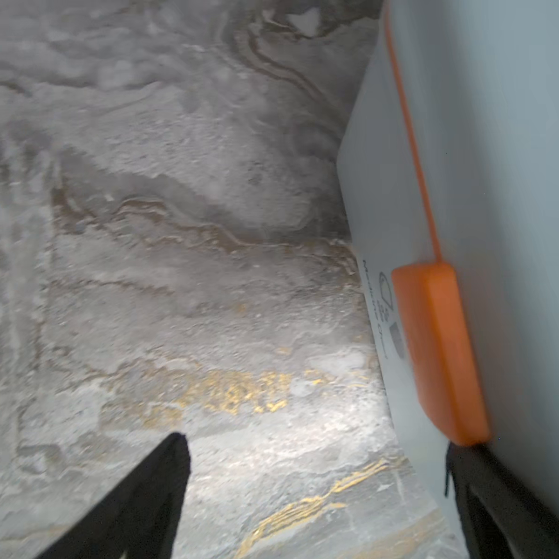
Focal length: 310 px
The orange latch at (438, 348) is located 4.6 centimetres from the end effector's fingertips.
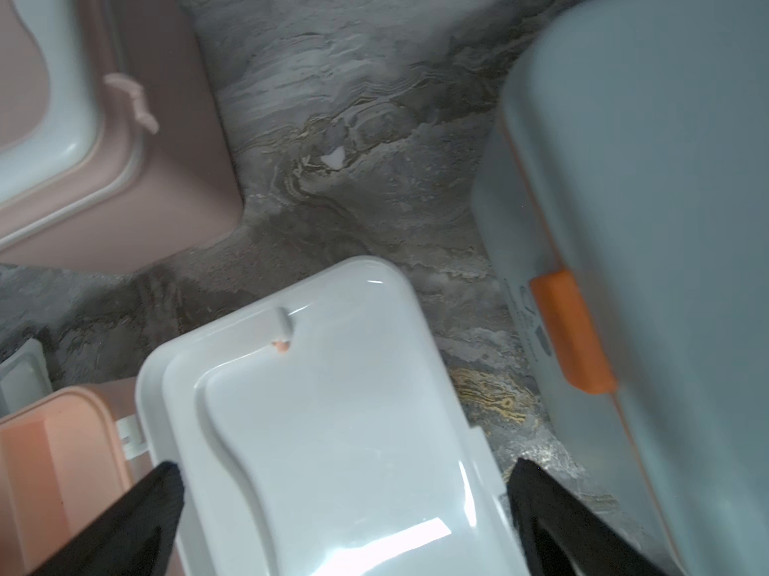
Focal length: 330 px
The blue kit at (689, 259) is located 12.5 centimetres from the end effector's fingertips.
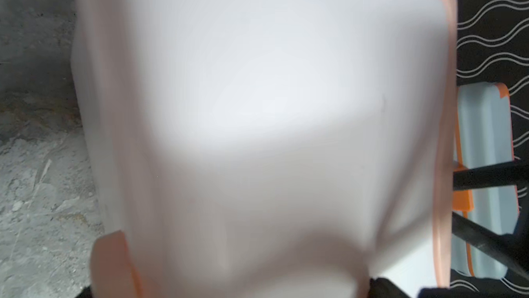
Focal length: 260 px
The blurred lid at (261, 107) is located 6.9 centimetres from the end effector's fingertips.
